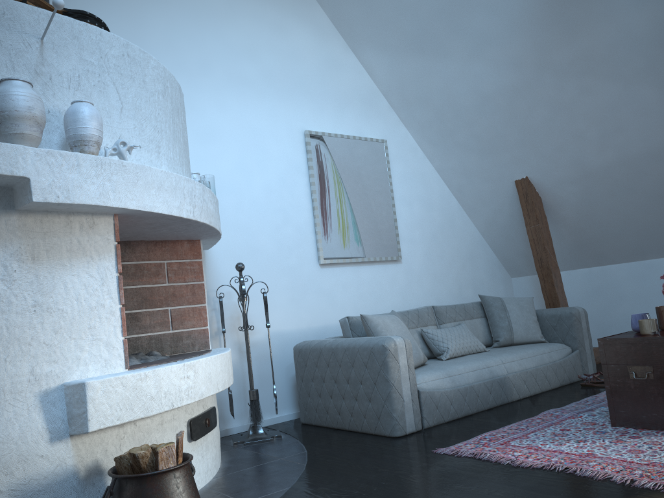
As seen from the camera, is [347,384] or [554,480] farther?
[347,384]

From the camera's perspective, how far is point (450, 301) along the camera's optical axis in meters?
5.89

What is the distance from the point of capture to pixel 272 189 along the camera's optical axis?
189 inches

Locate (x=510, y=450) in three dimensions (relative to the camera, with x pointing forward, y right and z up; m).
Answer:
(2.94, 0.91, -1.03)

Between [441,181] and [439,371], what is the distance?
2676 mm

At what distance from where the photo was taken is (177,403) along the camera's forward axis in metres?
2.66

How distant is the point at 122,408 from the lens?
2.39 m

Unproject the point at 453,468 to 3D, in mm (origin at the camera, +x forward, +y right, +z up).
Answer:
(2774, 587, -1059)

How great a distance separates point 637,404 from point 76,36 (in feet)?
11.2

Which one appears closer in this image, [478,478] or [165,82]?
[478,478]

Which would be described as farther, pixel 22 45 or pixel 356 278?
pixel 356 278

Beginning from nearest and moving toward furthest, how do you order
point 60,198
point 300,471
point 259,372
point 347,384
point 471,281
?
point 60,198, point 300,471, point 347,384, point 259,372, point 471,281

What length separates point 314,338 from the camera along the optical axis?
481 cm

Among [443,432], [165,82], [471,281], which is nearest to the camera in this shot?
[165,82]

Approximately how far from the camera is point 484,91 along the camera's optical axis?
509cm

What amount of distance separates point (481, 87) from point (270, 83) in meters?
1.86

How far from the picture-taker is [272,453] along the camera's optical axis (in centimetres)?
353

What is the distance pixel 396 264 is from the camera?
5.51 meters

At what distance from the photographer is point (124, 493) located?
6.97ft

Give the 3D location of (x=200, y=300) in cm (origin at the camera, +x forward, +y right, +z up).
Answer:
(366, -84, -33)

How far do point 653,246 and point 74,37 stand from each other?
4.96 meters

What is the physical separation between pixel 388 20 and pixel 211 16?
5.11 feet

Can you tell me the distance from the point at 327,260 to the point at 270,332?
32.4 inches
